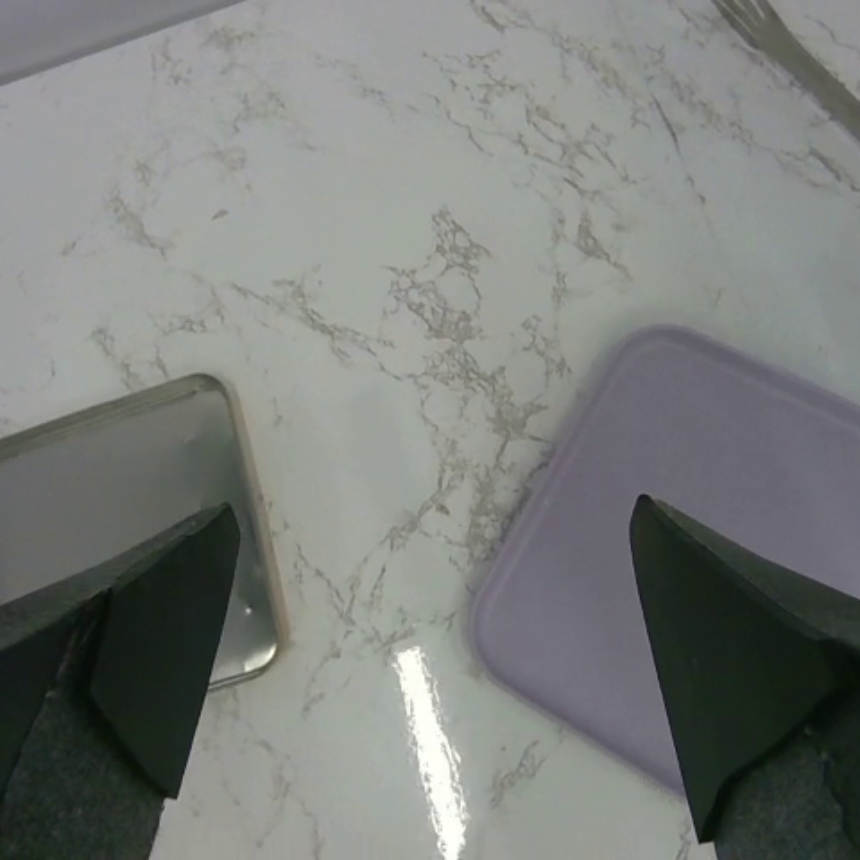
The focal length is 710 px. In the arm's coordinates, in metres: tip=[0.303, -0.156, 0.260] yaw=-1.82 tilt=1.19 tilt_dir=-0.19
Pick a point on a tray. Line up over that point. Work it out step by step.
Tray: at (841, 493)
Going straight down, the gripper lands at: (500, 600)
Offset right in the picture ≈ 0.183 m
Offset up in the picture ≈ 0.053 m
Picture right, in the arm's axes = (cos(yaw), sin(yaw)) = (cos(-1.82), sin(-1.82)) = (-0.247, -0.969)
Picture up, in the arm's axes = (-sin(yaw), cos(yaw)) = (0.969, -0.247)
Move = offset right × picture right + offset up × picture up = 0.183 × (-0.247, -0.969) + 0.053 × (0.969, -0.247) = (0.006, -0.190) m
Target = tip + move = (0.303, -0.156) + (0.006, -0.190) = (0.309, -0.346) m
Distance to move = √(0.006² + (-0.190)²) = 0.190 m
Lined up to begin with (within 0.02 m)? 0.190 ≥ 0.02, so no
